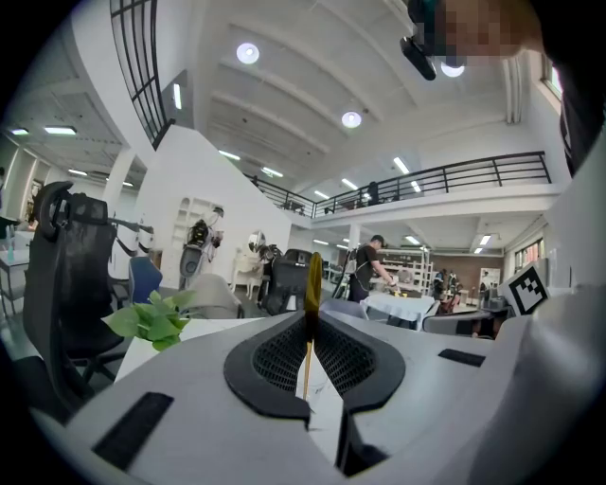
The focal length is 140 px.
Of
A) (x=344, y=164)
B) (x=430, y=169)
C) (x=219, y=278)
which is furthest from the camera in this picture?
(x=344, y=164)

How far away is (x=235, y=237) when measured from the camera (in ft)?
9.828

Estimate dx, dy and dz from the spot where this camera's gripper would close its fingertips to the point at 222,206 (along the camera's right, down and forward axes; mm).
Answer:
(-1826, -844, 2713)

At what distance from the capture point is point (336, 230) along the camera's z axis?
194.85 inches

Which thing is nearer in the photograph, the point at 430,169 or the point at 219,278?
the point at 219,278

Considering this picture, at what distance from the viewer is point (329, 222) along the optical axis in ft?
15.706

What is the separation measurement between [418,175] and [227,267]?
16.846 ft

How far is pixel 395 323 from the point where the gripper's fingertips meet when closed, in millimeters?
1702

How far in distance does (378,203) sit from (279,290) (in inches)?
141.19

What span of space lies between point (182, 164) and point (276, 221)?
257.1cm

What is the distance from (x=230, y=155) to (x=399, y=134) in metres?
6.388

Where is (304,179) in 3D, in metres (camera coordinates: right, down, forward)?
(-0.043, -2.851, 6.189)

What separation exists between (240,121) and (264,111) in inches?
36.62

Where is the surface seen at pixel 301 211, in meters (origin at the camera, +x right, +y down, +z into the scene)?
(-0.144, -1.159, 5.358)

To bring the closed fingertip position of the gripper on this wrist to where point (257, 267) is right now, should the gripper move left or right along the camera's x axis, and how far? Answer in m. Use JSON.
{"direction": "left", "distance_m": 1.128}

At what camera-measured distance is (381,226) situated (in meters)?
3.845

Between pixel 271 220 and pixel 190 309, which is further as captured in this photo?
pixel 271 220

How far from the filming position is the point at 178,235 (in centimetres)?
231.5

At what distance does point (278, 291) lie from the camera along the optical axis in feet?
4.727

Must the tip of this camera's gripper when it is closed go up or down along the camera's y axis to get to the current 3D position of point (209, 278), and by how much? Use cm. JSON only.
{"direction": "down", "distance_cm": 24.4}

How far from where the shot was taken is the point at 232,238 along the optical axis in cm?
296.1

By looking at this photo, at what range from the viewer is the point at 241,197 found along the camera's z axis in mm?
3087

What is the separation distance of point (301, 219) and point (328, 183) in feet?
7.188

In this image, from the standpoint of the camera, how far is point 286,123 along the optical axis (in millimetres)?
4086

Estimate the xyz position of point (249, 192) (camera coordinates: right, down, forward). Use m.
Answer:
(-1.336, -1.185, 3.199)

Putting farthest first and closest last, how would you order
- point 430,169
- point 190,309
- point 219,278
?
point 430,169, point 219,278, point 190,309
